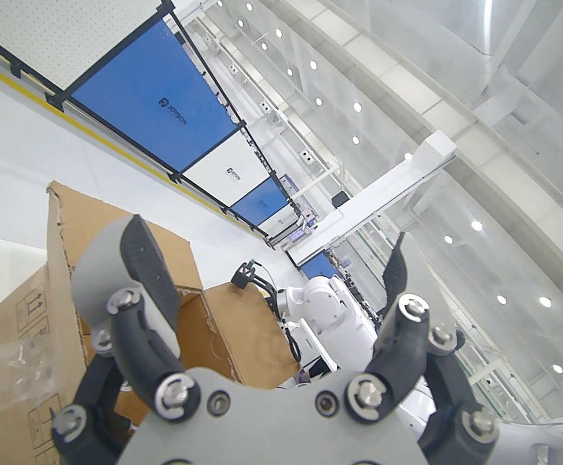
Looking through the camera, point (453, 190) is about 7.3 meters away.
Subtracting the depth of point (192, 100) from that of point (458, 176) gives 4.5 meters.
Point (138, 53) has a depth from the camera of 1.8 meters.
